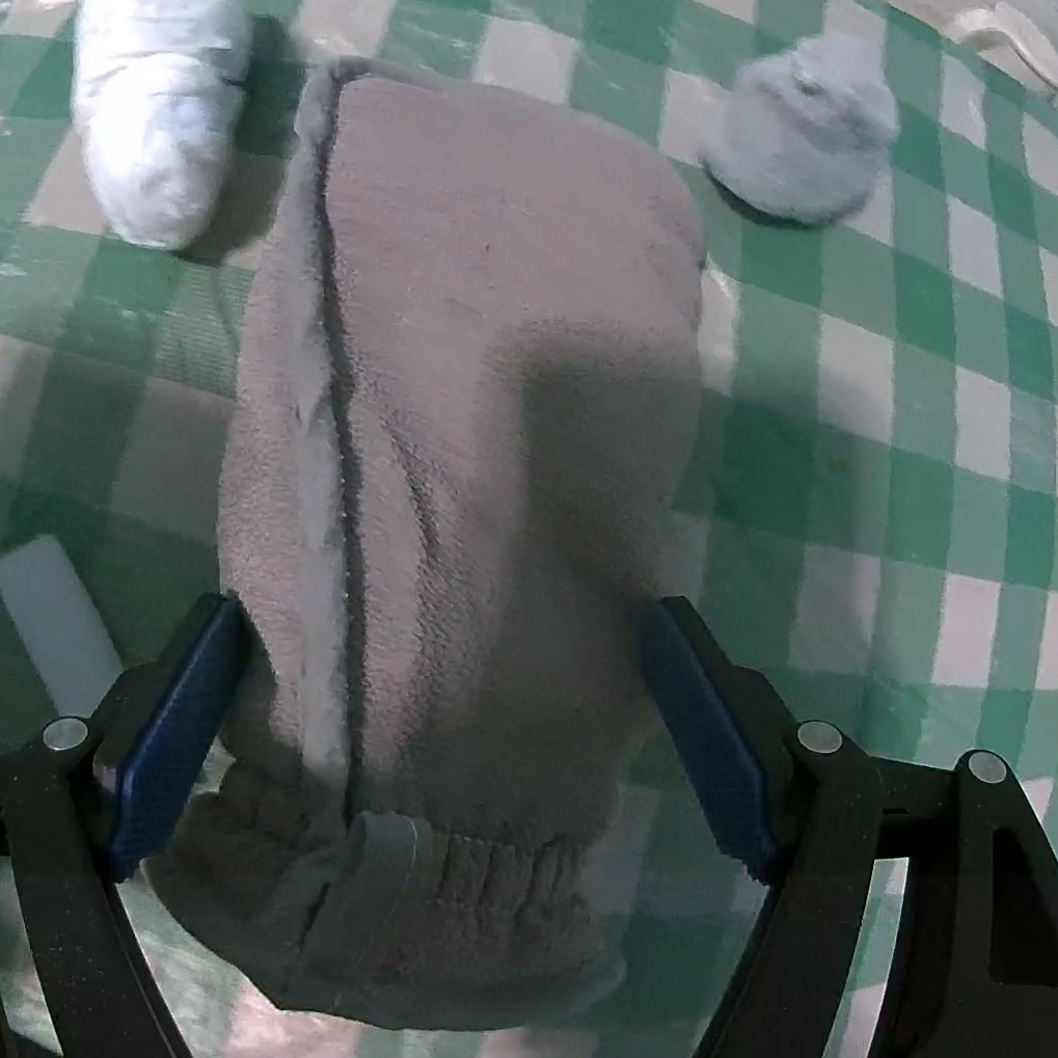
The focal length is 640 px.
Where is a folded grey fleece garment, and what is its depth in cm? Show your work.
Position in the image: (473, 392)
Edges: (218, 518), (660, 589)
Size in the image = sqrt((660 - 218)^2 + (589 - 518)^2) = 448 px
Physical size: about 8.6 cm
Distance = focal length * physical size / size in the image = 640 * 8.6 / 448 = 12.3 cm
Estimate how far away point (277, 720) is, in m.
0.100
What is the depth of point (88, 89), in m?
0.127
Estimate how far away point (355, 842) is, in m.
0.088
